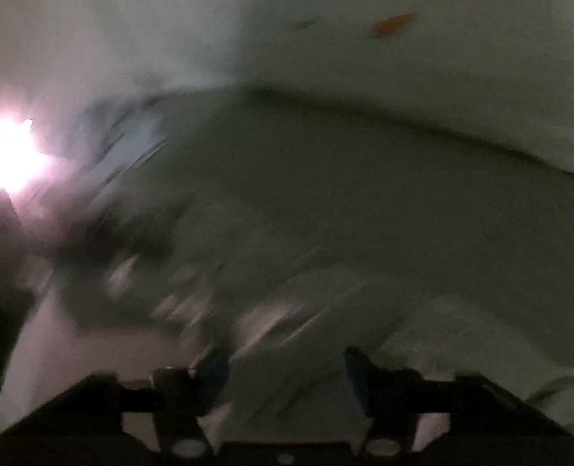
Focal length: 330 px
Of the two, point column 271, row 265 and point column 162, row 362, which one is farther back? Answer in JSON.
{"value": "point column 271, row 265"}

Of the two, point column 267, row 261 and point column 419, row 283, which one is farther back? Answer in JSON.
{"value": "point column 267, row 261"}

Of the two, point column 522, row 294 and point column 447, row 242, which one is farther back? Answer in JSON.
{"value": "point column 447, row 242"}

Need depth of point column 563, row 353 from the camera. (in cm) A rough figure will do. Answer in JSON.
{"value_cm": 18}

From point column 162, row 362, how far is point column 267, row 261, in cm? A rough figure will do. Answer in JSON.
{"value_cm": 12}

